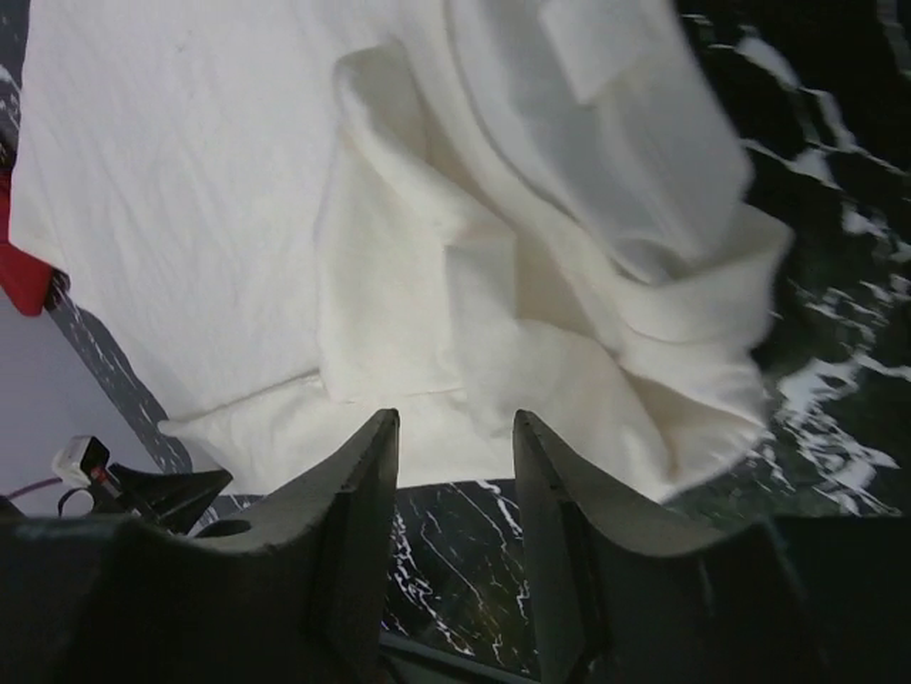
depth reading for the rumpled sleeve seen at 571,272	214 millimetres
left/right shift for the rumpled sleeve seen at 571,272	right by 44 millimetres
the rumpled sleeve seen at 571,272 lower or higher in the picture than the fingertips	higher
